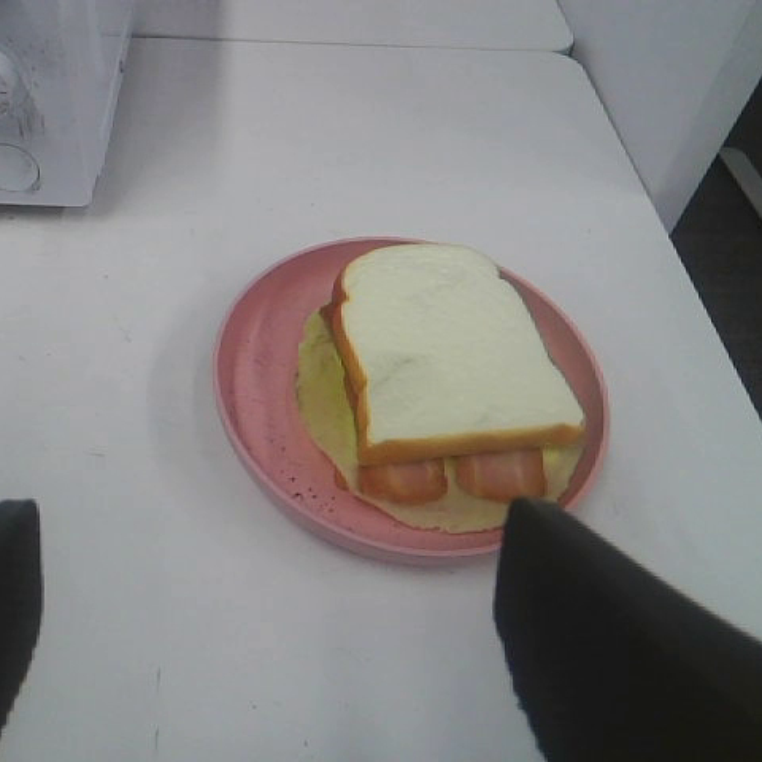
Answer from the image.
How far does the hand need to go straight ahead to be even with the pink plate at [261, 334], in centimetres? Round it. 33
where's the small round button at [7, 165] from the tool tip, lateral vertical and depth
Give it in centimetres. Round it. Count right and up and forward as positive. [-15, 0, 40]
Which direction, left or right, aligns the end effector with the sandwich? right
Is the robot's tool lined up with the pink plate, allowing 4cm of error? No
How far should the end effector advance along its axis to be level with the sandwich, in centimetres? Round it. 24
